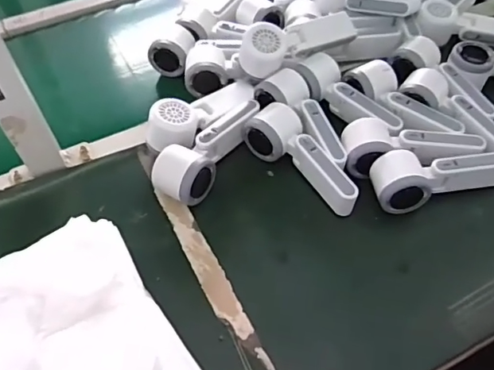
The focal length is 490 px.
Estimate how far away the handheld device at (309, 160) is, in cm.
58.3
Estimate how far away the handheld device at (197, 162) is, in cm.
59.1
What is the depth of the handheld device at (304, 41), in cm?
65.3
